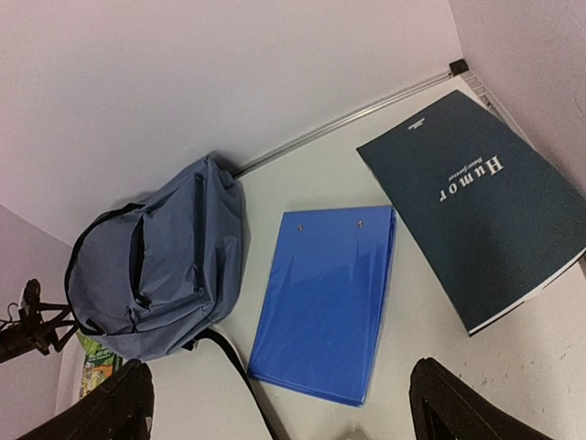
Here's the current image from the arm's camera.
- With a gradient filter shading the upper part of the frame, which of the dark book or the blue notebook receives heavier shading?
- the dark book
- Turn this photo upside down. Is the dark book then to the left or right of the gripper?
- left
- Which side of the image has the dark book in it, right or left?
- right
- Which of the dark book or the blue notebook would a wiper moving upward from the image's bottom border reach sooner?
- the blue notebook
